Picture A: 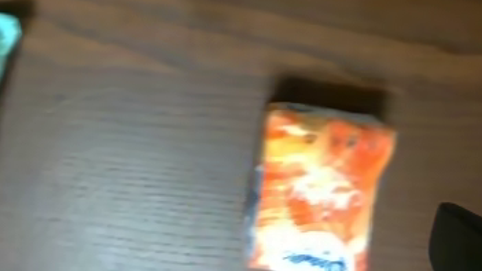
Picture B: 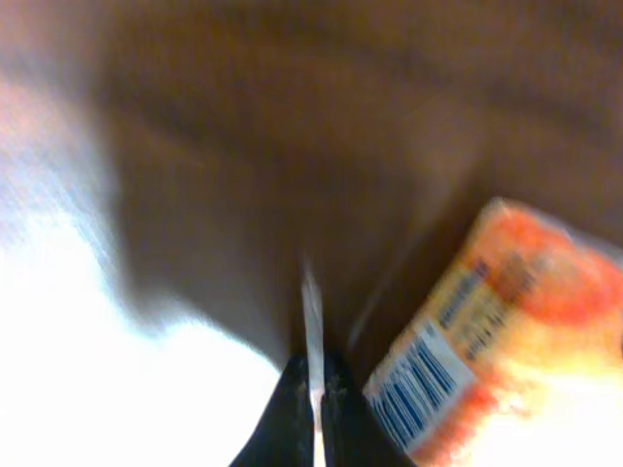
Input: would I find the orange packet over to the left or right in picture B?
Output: Right
